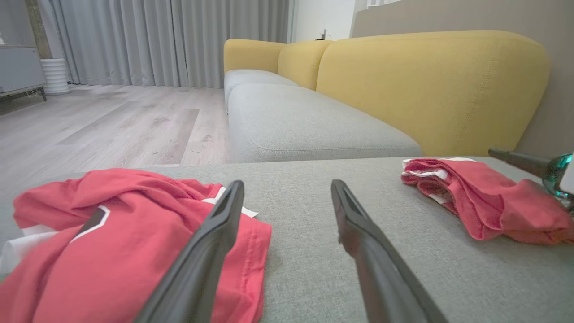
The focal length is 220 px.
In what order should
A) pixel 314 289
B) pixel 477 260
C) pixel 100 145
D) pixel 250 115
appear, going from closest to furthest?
1. pixel 314 289
2. pixel 477 260
3. pixel 250 115
4. pixel 100 145

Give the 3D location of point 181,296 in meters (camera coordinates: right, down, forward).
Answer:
(-0.027, 0.031, 0.054)

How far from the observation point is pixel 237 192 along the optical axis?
0.10m

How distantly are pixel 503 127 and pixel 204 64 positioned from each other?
3.35 m

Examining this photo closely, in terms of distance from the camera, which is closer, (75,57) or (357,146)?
(357,146)

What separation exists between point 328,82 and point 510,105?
3.107 ft

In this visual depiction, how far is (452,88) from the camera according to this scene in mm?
632

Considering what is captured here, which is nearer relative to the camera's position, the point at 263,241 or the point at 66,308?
the point at 66,308

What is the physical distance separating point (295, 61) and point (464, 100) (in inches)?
61.55

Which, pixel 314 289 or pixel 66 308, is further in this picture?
pixel 314 289

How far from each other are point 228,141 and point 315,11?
5.892 feet

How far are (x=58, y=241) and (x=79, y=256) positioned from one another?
1.13 inches

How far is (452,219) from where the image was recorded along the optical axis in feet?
0.84

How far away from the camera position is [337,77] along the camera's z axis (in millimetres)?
1278

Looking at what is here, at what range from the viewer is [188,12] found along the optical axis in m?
2.76

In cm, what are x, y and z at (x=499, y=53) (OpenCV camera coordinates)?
(56.2, -31.3, 54.9)

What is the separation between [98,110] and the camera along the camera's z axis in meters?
1.82

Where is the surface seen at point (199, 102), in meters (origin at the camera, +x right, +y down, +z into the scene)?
(-0.934, -0.742, 2.330)

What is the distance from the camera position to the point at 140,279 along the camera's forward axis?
4.46 inches

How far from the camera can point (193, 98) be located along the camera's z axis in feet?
8.21

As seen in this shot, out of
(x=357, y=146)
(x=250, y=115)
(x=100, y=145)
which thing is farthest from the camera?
(x=100, y=145)

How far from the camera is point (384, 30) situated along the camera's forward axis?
1.32 m

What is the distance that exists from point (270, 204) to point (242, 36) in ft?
11.33
